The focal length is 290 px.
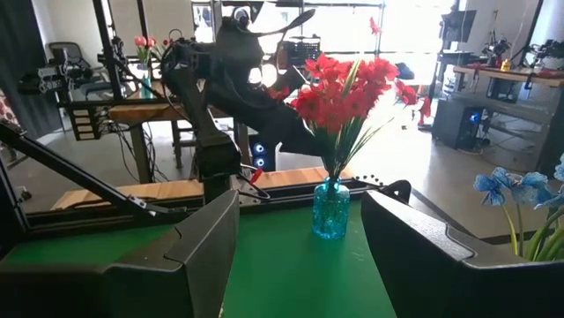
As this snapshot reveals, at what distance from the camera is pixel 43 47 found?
132.00 inches

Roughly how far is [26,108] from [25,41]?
2.399 ft

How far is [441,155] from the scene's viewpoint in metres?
3.214

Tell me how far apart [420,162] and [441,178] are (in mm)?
382

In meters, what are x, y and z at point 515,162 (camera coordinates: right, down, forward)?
(2.402, 0.071, 2.894)

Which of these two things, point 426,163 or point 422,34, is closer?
point 426,163

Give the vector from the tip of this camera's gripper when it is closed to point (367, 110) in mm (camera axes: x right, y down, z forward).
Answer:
(105, -78, 269)

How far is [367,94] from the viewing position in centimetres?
37.8

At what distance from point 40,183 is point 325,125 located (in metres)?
2.992

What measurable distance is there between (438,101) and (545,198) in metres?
3.880

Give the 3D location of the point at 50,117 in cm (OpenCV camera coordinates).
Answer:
(-283.1, -46.9, 348.9)

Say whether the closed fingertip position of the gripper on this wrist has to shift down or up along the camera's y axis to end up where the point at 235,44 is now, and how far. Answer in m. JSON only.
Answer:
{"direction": "up", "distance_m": 0.164}

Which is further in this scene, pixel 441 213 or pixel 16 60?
pixel 16 60

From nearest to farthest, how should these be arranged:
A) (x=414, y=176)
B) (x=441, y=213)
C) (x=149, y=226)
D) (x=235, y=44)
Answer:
(x=235, y=44) < (x=149, y=226) < (x=441, y=213) < (x=414, y=176)

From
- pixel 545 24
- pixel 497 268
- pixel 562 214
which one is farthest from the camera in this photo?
pixel 545 24

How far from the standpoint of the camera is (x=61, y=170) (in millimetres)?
483

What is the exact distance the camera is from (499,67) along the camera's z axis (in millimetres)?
3173

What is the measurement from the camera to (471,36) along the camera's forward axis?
3631 millimetres

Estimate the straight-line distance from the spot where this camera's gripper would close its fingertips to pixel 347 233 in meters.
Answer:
0.460

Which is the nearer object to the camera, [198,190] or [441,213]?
[198,190]

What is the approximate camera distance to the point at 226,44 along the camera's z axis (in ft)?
1.211

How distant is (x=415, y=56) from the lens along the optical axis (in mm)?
3965

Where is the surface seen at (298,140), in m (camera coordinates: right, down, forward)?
(0.026, -0.022, 0.412)

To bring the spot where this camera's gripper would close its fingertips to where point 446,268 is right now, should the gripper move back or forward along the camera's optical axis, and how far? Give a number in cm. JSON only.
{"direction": "back", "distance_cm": 4.8}

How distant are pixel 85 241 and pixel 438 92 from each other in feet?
14.012

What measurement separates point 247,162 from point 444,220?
1.471 metres

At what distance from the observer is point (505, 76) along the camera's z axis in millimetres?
2755
